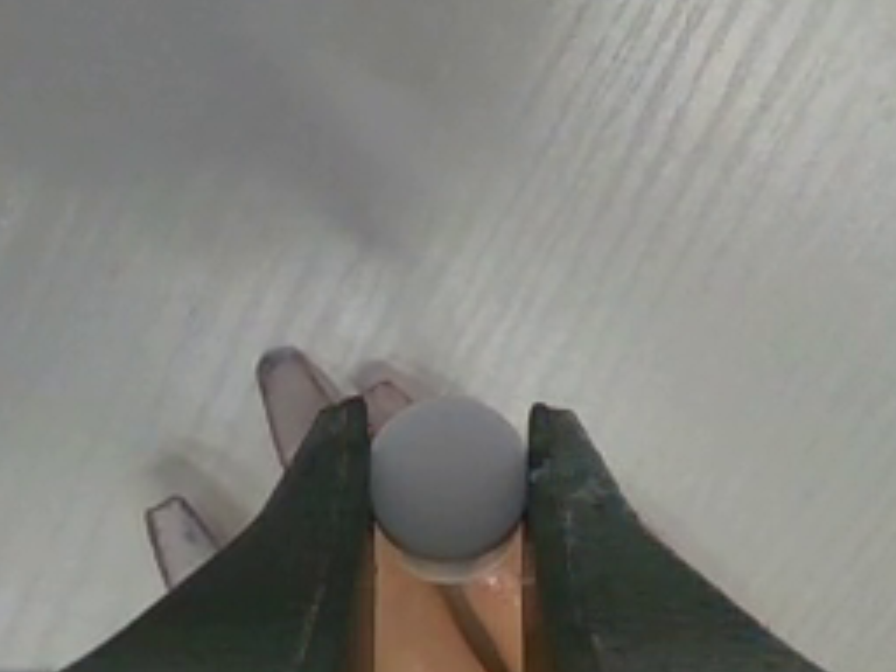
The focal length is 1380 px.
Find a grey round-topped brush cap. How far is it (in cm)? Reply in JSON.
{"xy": [446, 456], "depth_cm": 13.0}
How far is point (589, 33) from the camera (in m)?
0.17
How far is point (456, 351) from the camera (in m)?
0.19
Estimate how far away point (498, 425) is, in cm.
13.3
